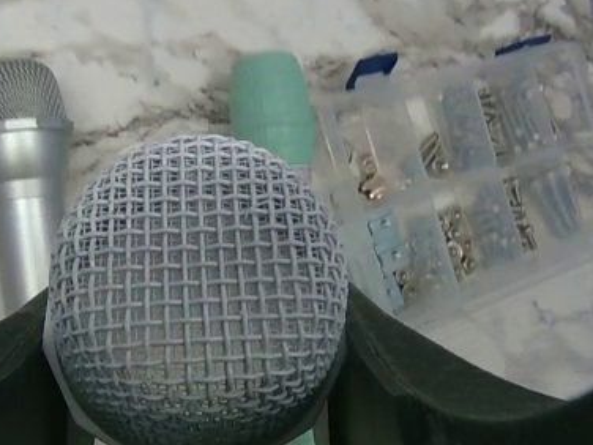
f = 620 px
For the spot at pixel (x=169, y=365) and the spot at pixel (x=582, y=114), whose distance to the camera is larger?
the spot at pixel (x=582, y=114)

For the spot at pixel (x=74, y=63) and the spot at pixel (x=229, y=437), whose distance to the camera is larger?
the spot at pixel (x=74, y=63)

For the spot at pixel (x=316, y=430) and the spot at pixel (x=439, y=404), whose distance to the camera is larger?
the spot at pixel (x=316, y=430)

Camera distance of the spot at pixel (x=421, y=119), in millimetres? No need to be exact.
402 millimeters

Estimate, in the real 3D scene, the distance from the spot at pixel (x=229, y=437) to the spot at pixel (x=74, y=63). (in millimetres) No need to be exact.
272 millimeters

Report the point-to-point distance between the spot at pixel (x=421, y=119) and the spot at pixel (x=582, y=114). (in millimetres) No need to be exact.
143 millimeters

